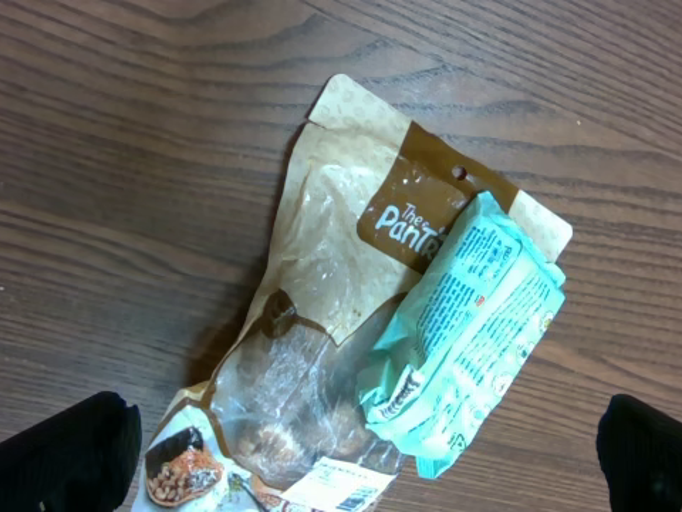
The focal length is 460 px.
If this photo were flipped top-to-bottom, would the teal-green plastic packet near (x=475, y=313) appear to the left or right of the brown snack pouch? Right
Suppose I rotate this shot 90° clockwise to make it portrait. Will the teal-green plastic packet near (x=475, y=313) sit higher or lower in the frame than the brown snack pouch? Lower
